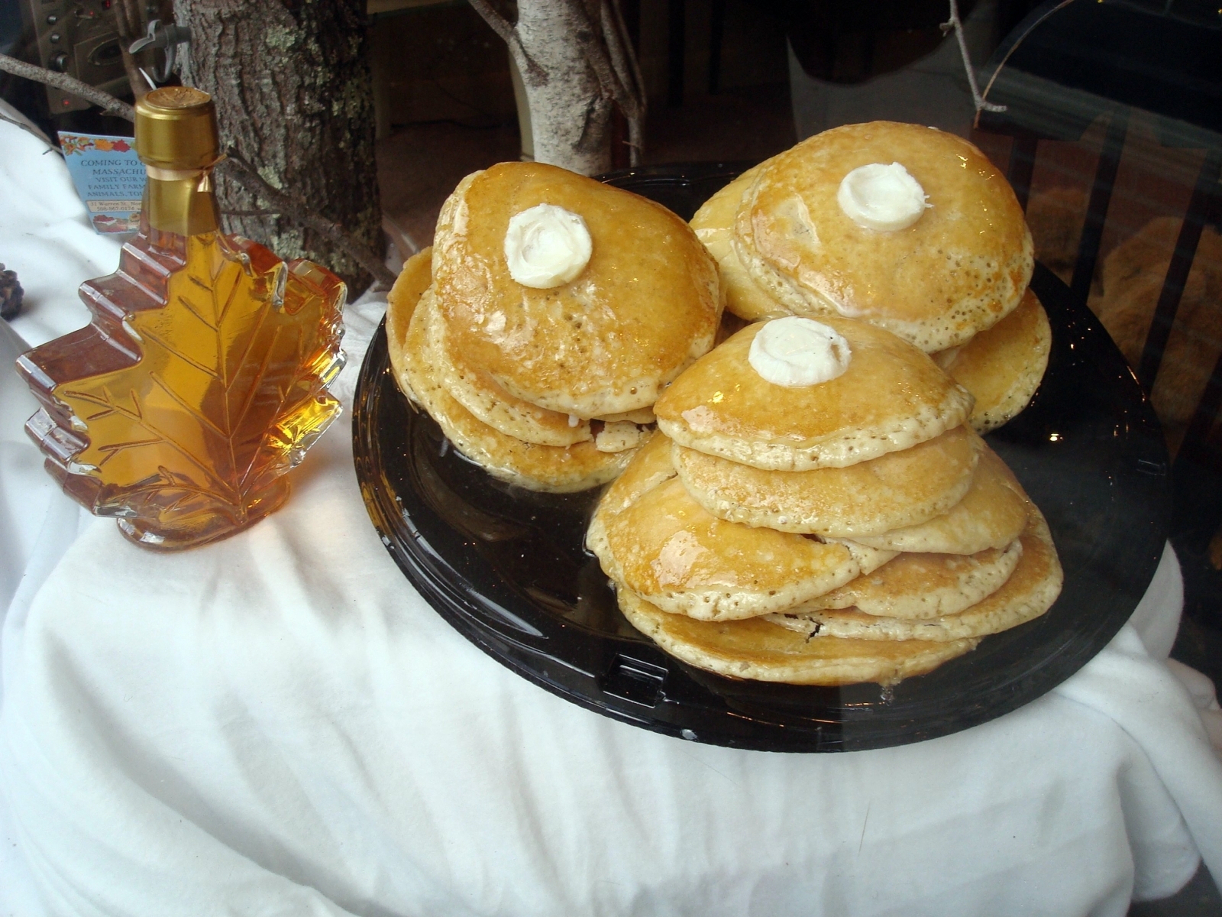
the golden brown pancake near (x=783, y=649) camera distance	0.530 m.
the maple leaf shaped bottle near (x=186, y=358) depth value	0.604 m.
the gold bottle cap range from camera	0.511 m.
nearer to lens (the surface at (x=217, y=463) / the surface at (x=703, y=677))	The surface at (x=703, y=677).
the pat of butter near (x=798, y=352) camera depth	0.526 m.
